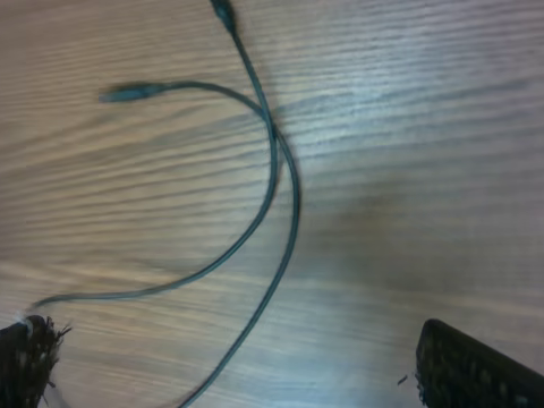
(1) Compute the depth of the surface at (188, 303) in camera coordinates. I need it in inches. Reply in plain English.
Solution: The surface at (188, 303) is at a depth of 10.6 inches.
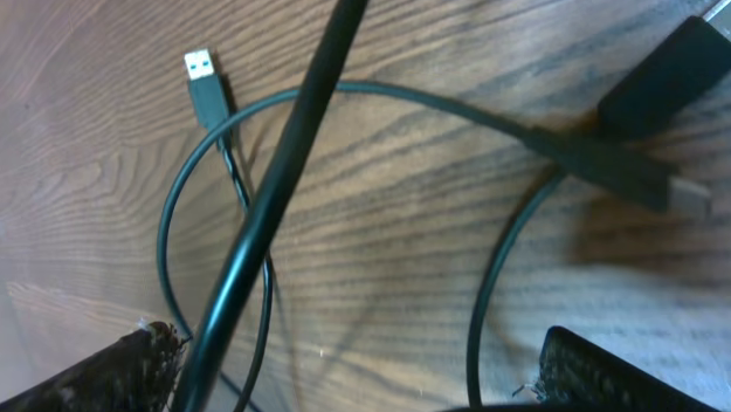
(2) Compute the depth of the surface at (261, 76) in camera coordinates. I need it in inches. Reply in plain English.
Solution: The surface at (261, 76) is at a depth of 6.8 inches.
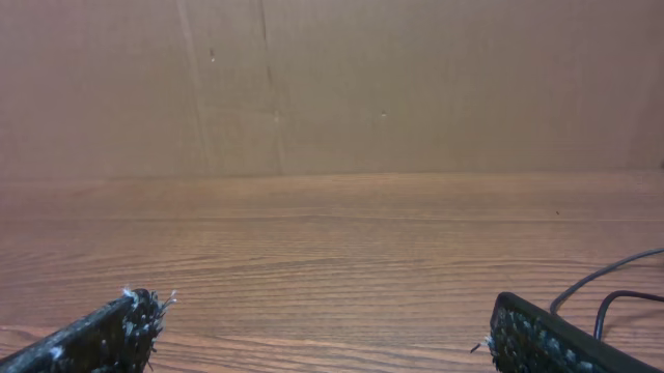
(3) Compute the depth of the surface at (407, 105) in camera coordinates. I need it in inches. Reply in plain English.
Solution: The surface at (407, 105) is at a depth of 22.9 inches.
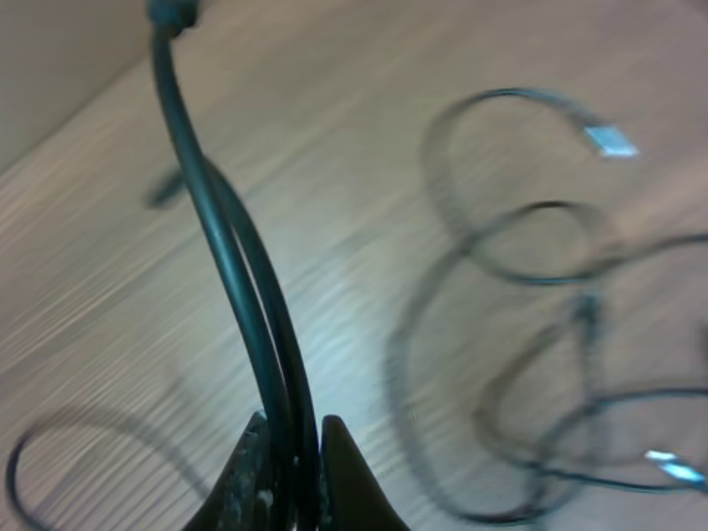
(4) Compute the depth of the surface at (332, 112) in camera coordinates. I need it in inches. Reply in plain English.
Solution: The surface at (332, 112) is at a depth of 15.9 inches.
